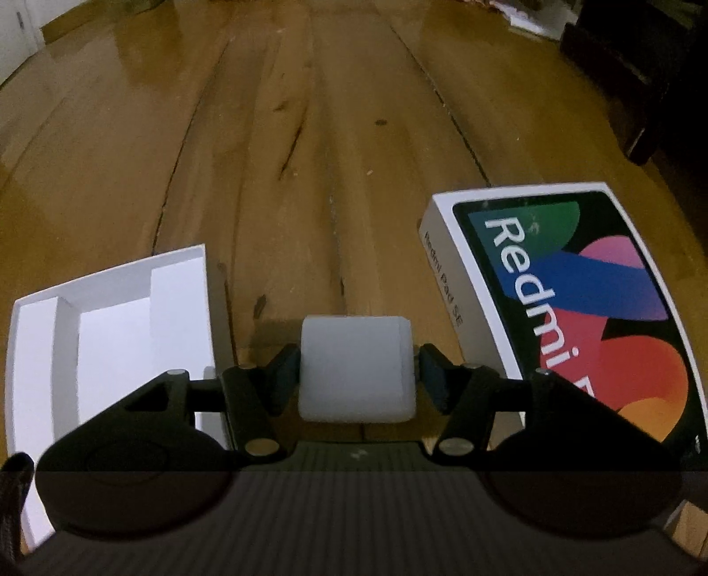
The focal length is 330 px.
Range to the surface at <536, 80>? Tell me briefly.

Looks like 39.3 cm.

Pick the farther one: the surface at <82, 301> or the surface at <121, 72>. Tell me briefly.

It would be the surface at <121, 72>.

Compare the depth of the surface at <361, 213> and the surface at <187, 320>. Which is farther? Tell me briefly.

It would be the surface at <361, 213>.

Compare the depth of the surface at <308, 17> and the surface at <103, 331>; which is closer to the camera? Tell me briefly.

the surface at <103, 331>

The surface at <121, 72> from the surface at <361, 213>, distance? Tell me briefly.

Estimated: 48.4 cm.

